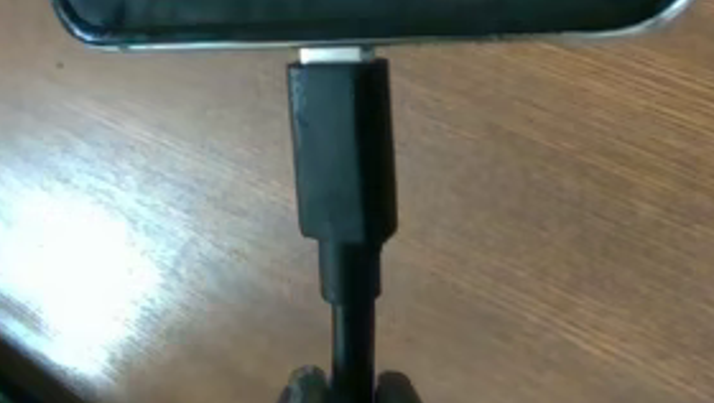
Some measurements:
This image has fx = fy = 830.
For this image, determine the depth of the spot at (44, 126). Depth: 44.9 cm.
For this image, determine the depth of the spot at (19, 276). Depth: 45.4 cm.
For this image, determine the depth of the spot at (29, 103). Depth: 45.4 cm.
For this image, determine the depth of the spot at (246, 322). Depth: 38.6 cm.
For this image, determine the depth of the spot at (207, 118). Depth: 39.9 cm.
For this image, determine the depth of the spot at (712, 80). Depth: 29.6 cm.
